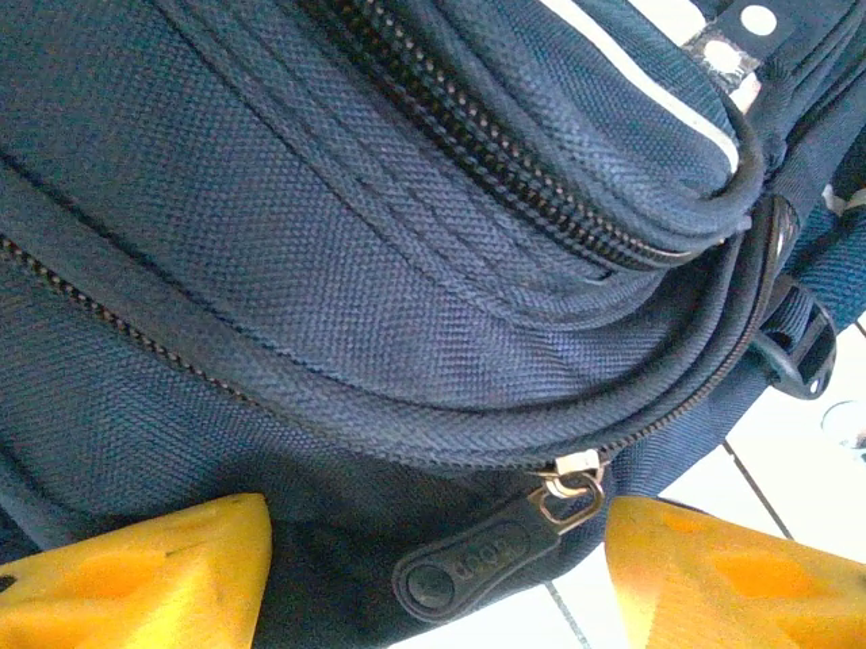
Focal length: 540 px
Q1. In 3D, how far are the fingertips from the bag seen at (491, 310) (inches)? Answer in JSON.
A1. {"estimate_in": 1.6}

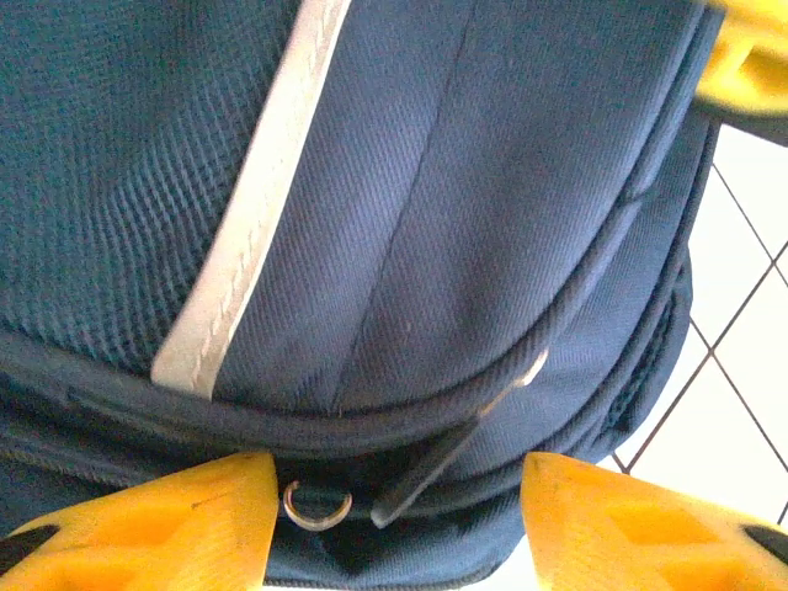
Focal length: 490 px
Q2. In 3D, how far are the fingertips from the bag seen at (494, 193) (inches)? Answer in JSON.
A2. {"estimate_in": 2.2}

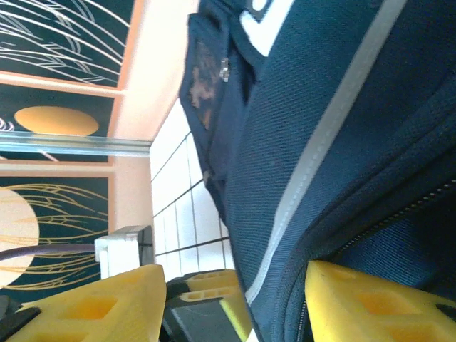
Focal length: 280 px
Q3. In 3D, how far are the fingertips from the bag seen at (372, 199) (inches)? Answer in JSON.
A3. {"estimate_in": 1.9}

